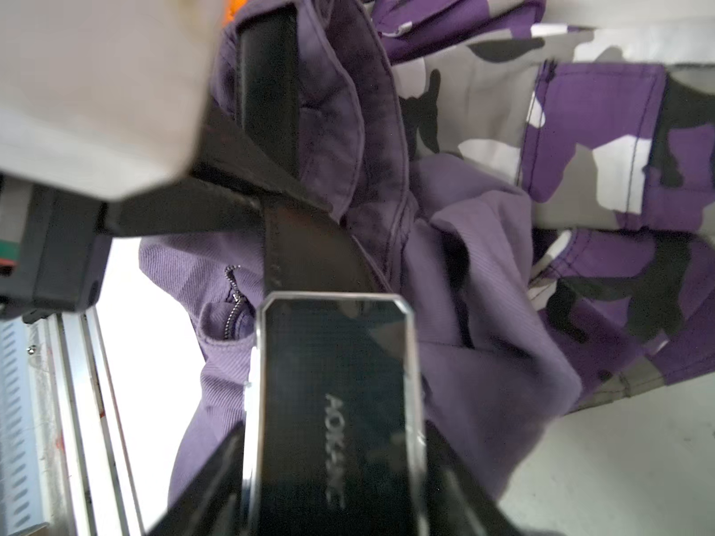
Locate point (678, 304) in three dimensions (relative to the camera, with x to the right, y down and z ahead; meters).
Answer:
(0.187, 0.020, 0.193)

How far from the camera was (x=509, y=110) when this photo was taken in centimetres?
21.6

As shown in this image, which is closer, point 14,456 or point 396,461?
point 396,461

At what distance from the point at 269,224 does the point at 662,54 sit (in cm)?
26.1

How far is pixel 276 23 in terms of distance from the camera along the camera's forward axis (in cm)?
14.4

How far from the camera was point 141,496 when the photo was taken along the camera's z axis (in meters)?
0.249

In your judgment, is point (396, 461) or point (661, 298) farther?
point (661, 298)

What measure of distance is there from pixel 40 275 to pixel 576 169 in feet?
0.878

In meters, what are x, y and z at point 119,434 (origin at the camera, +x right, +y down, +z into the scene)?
(-0.227, 0.148, 0.269)

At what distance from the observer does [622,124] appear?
0.662 ft

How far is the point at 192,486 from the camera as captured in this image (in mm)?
65

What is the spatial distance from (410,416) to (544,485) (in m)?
0.205

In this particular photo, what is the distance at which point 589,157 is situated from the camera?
20.5 centimetres

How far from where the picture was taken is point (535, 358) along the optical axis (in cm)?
14.1

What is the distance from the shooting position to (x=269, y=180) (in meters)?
0.107

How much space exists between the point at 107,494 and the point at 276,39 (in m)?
0.366

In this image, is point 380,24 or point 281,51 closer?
point 281,51
